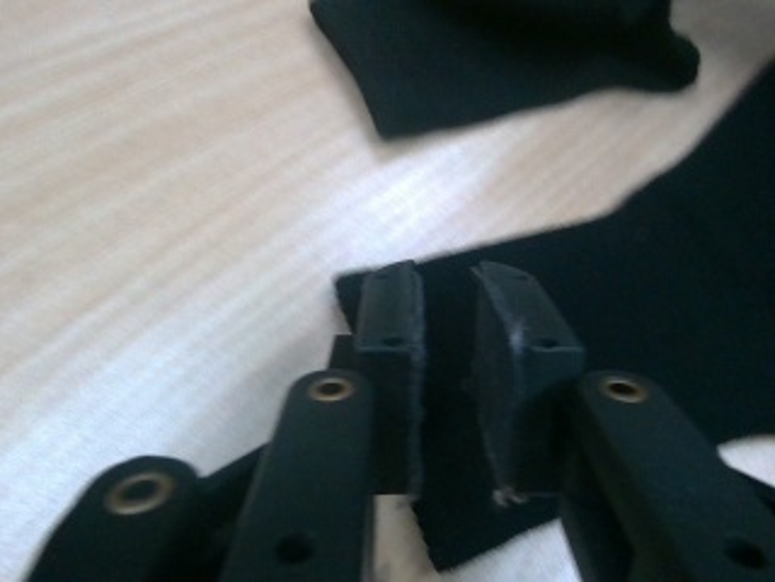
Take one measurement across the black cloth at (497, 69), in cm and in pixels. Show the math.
Actual span ≈ 13.1 cm
Edges: (349, 69), (696, 69)
Span in the image = 696 - 349 = 347 px
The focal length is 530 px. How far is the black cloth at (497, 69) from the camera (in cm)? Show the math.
Depth = focal length × actual span / span in the image = 530 × 13.1 / 347 = 20.0 cm
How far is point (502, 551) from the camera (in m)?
0.119
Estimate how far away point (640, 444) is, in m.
0.059
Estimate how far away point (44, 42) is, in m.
0.183
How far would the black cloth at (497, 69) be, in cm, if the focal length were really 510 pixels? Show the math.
Depth = focal length × actual span / span in the image = 510 × 13.1 / 347 = 19.3 cm
